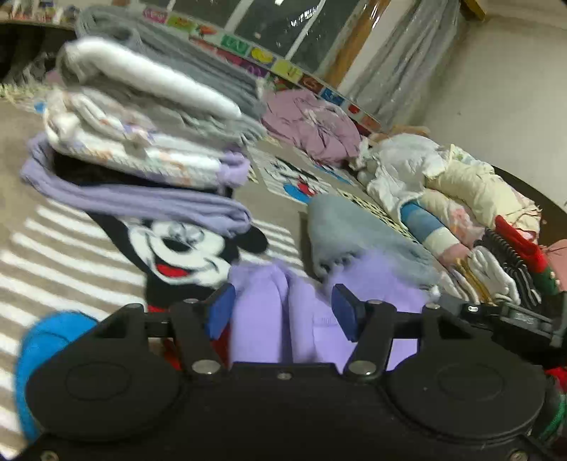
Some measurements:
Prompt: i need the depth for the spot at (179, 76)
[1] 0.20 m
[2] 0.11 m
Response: 1

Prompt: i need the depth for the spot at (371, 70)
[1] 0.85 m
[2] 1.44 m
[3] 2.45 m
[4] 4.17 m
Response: 2

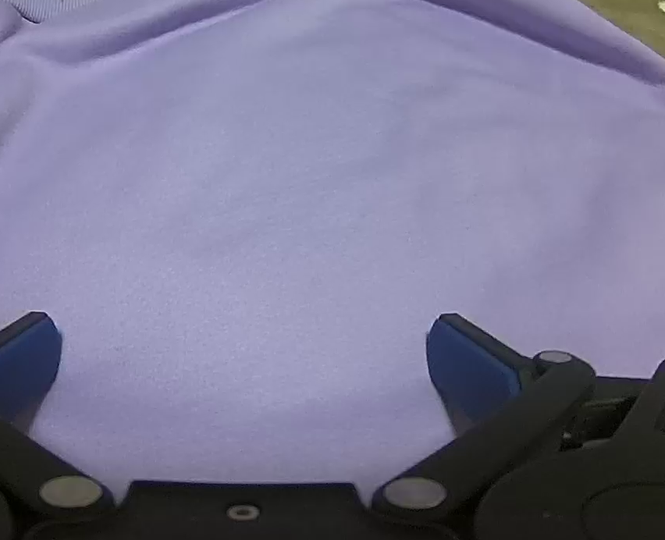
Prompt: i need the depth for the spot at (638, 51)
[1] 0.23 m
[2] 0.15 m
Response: 1

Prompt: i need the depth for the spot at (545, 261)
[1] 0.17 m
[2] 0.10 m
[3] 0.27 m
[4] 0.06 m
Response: 1

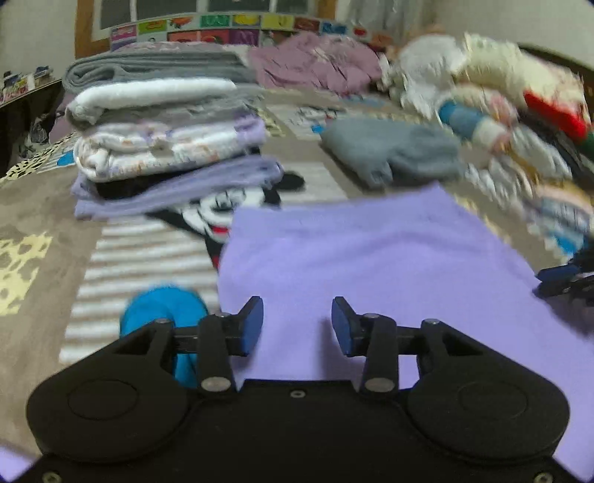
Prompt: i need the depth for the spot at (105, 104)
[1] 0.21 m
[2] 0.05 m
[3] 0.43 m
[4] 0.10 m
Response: 1

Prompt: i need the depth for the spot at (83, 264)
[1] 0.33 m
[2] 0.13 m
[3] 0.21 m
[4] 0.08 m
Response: 3

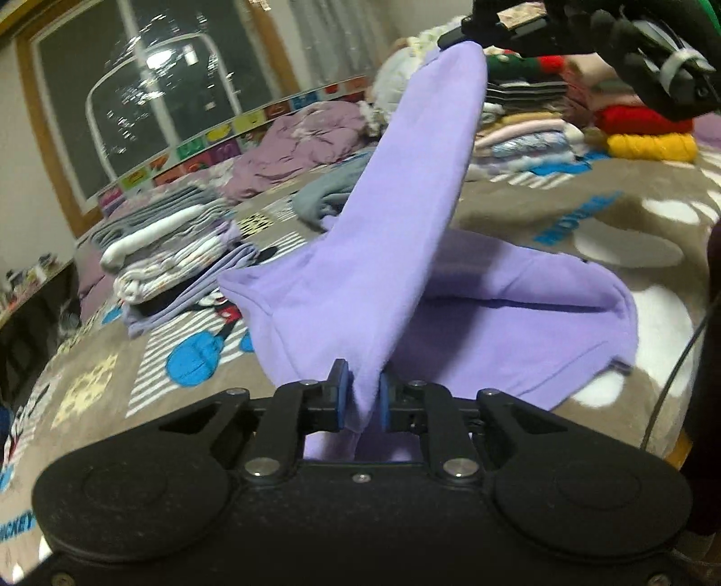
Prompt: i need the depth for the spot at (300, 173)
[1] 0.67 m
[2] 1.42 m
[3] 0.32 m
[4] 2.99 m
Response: 2

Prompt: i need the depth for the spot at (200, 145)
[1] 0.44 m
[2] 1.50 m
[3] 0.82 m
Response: 2

